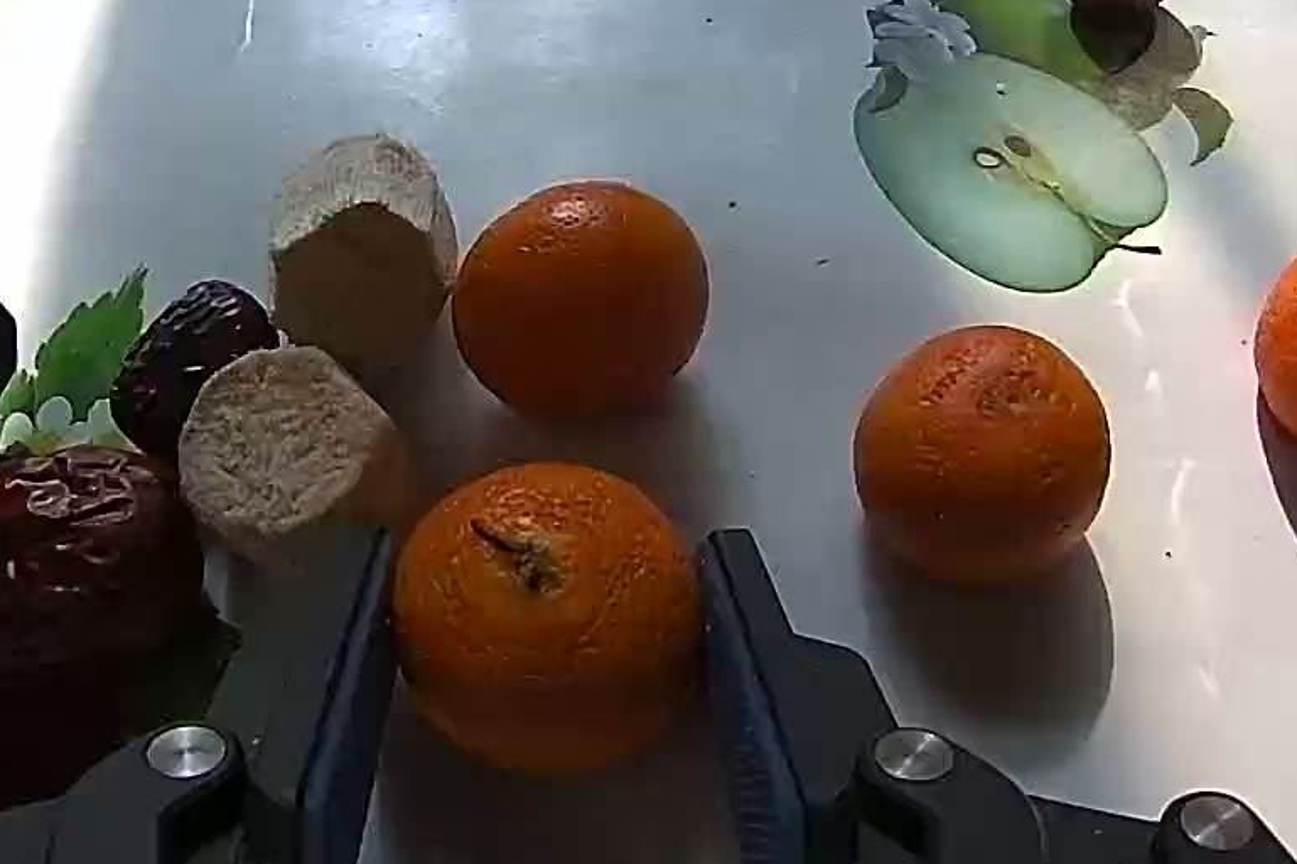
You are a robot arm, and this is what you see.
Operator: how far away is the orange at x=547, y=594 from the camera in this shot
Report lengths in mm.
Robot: 103 mm, roughly.
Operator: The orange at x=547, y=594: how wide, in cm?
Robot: My estimate is 3.3 cm.
